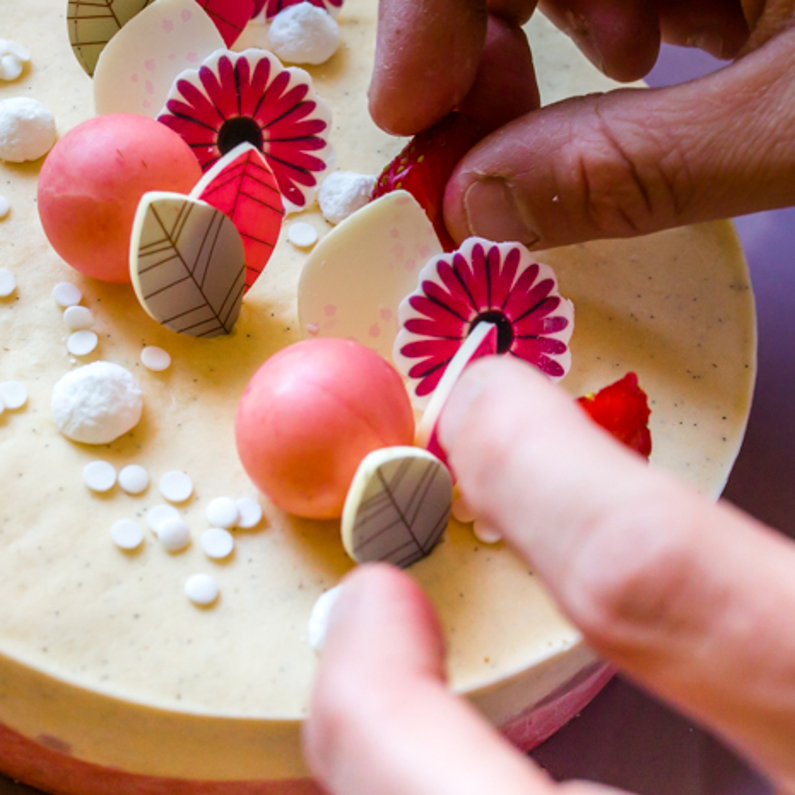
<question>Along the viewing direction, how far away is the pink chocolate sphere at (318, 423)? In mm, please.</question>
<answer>The depth is 263 mm.</answer>
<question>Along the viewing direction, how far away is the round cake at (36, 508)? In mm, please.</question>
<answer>The depth is 273 mm.</answer>
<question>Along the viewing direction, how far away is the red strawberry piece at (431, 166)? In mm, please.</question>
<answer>The depth is 308 mm.</answer>
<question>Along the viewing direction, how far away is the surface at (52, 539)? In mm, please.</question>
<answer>The depth is 270 mm.</answer>
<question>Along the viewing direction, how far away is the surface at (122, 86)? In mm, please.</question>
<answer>The depth is 312 mm.</answer>
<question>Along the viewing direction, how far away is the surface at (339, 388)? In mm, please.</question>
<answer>The depth is 266 mm.</answer>
